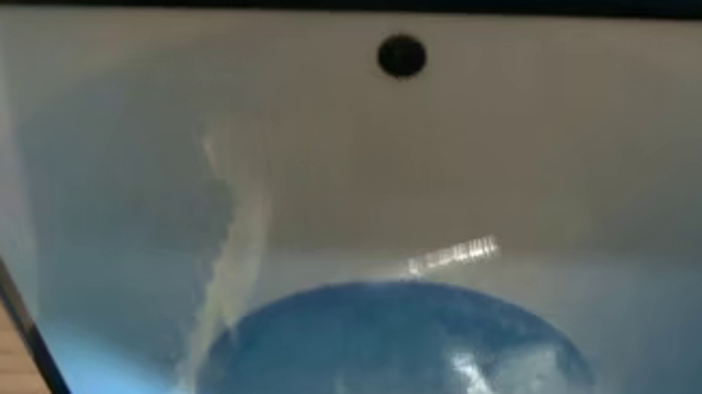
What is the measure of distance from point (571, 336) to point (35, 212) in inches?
2.11

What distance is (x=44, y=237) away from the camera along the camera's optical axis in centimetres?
6.8

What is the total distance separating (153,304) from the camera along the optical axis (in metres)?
0.072

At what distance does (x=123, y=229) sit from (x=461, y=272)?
0.105 ft

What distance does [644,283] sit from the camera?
67mm

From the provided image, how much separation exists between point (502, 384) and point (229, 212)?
0.115 ft

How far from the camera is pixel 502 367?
0.074 m

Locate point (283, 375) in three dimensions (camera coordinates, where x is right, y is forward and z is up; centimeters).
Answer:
(-0.7, 7.7, -2.0)

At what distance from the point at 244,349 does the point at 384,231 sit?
0.022m

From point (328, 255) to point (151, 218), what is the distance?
0.017 m

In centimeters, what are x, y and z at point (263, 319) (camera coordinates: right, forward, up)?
(-0.9, 7.2, -1.3)

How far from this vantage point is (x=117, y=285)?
0.233ft

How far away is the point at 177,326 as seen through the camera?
0.074 metres

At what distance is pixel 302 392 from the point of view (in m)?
0.078

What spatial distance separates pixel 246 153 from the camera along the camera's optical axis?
0.202 ft

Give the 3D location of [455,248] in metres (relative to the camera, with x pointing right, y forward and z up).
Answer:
(0.010, 0.066, -0.005)

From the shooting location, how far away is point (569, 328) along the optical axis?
0.070 m
